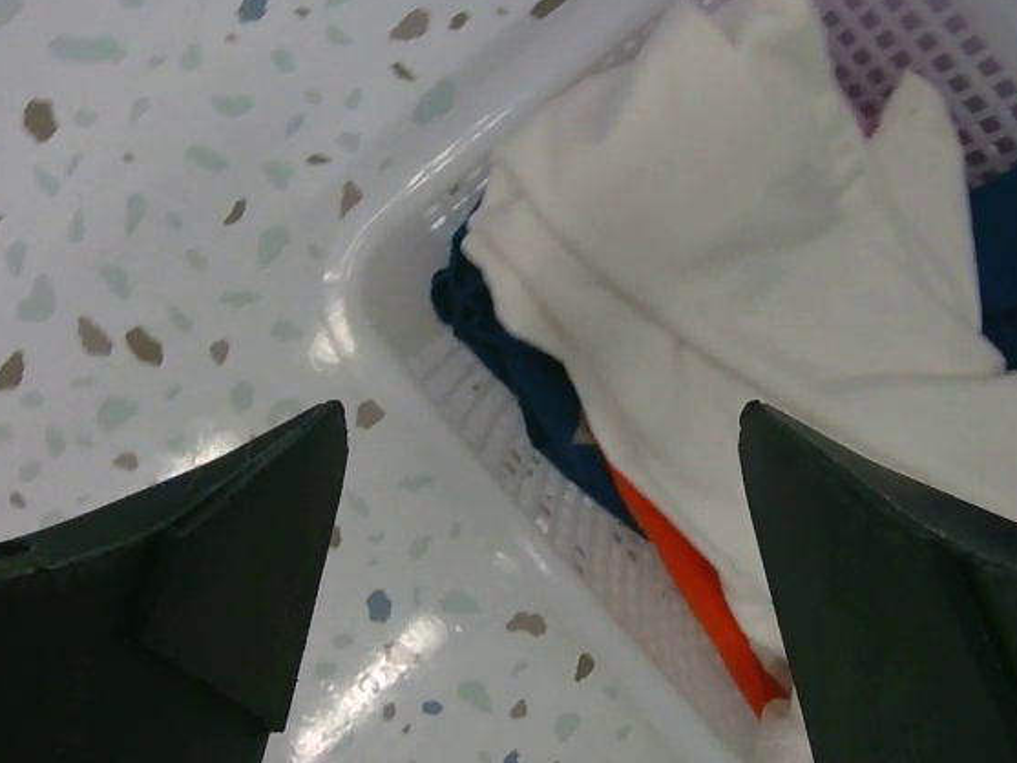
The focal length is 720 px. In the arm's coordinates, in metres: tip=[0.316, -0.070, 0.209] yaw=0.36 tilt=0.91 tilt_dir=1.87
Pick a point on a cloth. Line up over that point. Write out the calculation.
Cloth: pixel (535, 378)
Where the gripper would land: (521, 390)
Error right in the picture ≈ 0.006 m
Error up in the picture ≈ 0.005 m
Picture right, in the arm's axes = (cos(yaw), sin(yaw)) = (cos(0.36), sin(0.36)) = (0.936, 0.352)
Picture up, in the arm's axes = (-sin(yaw), cos(yaw)) = (-0.352, 0.936)
Move = error right × picture right + error up × picture up = 0.006 × (0.936, 0.352) + 0.005 × (-0.352, 0.936) = (0.004, 0.007) m
Target = tip + move = (0.316, -0.070) + (0.004, 0.007) = (0.320, -0.063) m
Distance to move = √(0.004² + 0.007²) = 0.008 m
Lined up before moving (within 0.02 m)? 0.008 < 0.02, so yes
